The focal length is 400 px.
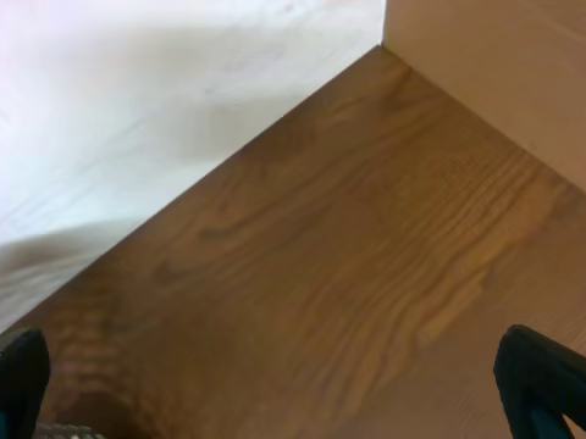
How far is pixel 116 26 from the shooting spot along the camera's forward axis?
1.060 feet

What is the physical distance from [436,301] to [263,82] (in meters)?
0.34

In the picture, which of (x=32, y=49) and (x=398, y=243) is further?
(x=398, y=243)

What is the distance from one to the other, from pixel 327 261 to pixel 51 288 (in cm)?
36.8

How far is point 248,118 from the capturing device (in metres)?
0.53

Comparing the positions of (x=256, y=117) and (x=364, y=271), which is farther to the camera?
(x=256, y=117)

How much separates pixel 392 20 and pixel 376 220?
281 millimetres

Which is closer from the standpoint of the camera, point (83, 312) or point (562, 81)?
point (562, 81)

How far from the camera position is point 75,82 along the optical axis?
0.33 m

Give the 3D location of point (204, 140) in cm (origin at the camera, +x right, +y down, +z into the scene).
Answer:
(-11.3, -10.0, 50.1)

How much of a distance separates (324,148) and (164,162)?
0.703 feet

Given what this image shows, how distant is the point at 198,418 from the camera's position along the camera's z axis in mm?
443

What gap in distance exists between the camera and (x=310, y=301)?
0.47 m

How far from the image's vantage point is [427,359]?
438mm

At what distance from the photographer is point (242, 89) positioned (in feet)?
1.57

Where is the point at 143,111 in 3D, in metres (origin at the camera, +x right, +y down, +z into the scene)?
(-0.155, -0.112, 0.405)

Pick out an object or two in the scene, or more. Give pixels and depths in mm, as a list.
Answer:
- cardboard panel (553, 84): 420 mm
- white wall (76, 134): 371 mm

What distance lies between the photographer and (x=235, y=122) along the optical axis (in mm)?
516
